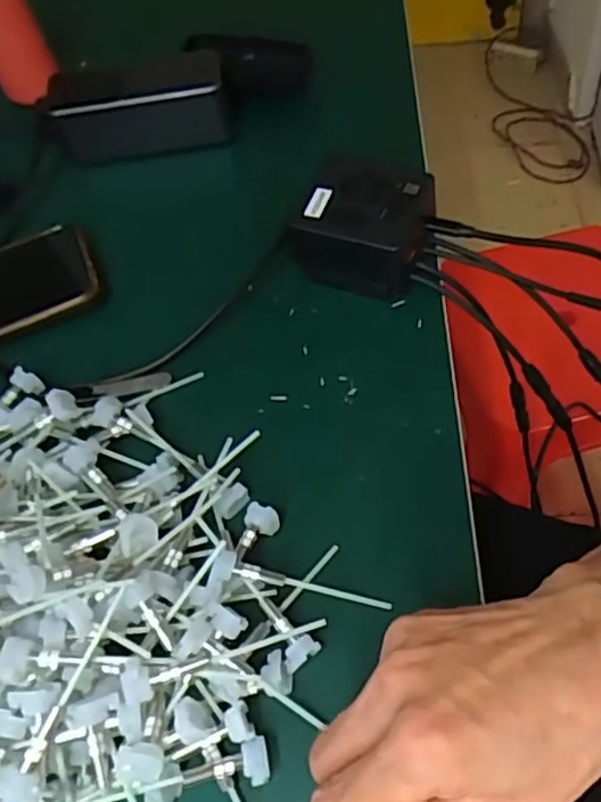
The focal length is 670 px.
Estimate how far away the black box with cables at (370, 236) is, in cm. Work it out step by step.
Endpoints: (300, 208), (425, 244)
Real size ~ 8.4 cm
Size in pixels = sqrt((425 - 300)**2 + (244 - 208)**2) = 130 px
Depth = focal length * real size / size in pixels = 670 * 8.4 / 130 = 43.3 cm
